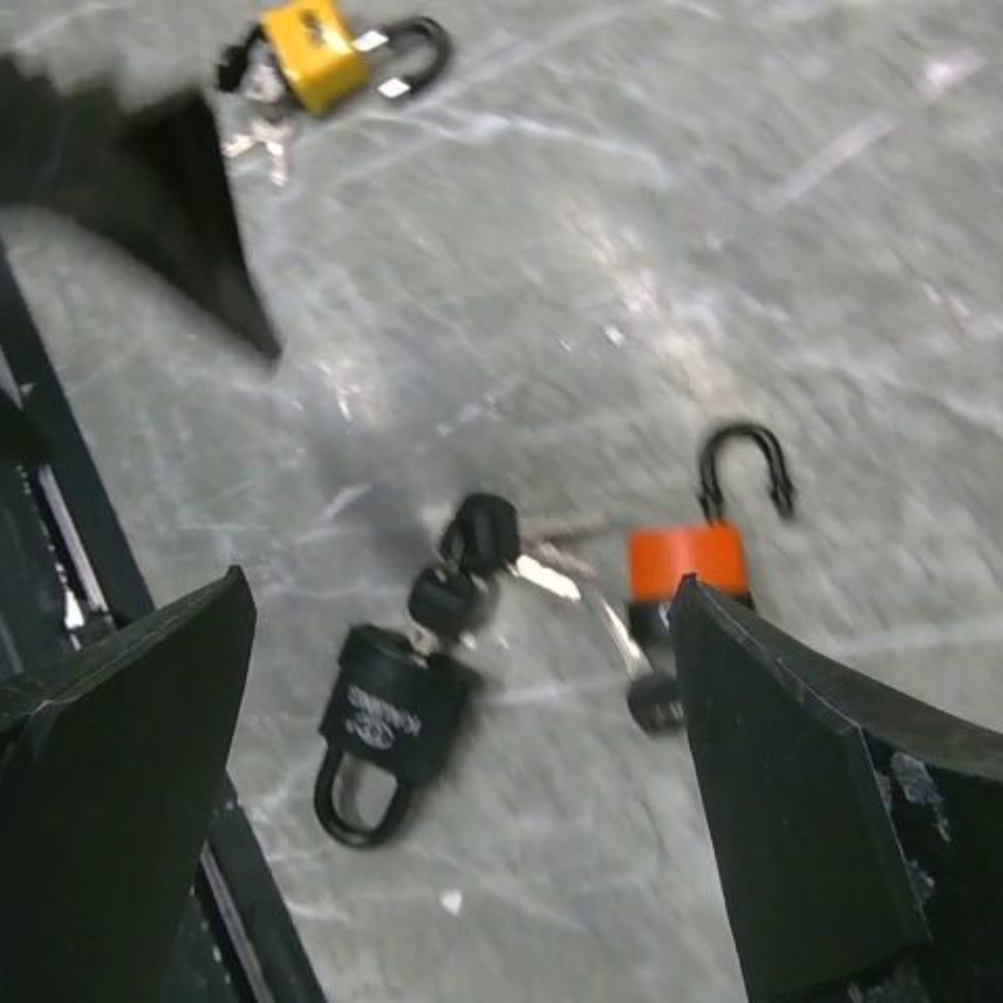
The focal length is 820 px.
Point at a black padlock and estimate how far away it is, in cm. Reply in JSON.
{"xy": [395, 709], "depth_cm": 32.5}
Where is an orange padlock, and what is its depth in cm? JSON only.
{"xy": [707, 552], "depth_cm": 30.3}
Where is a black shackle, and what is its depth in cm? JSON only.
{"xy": [744, 429], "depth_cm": 32.2}
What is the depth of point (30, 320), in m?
0.461
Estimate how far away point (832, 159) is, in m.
0.328
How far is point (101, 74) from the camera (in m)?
0.466
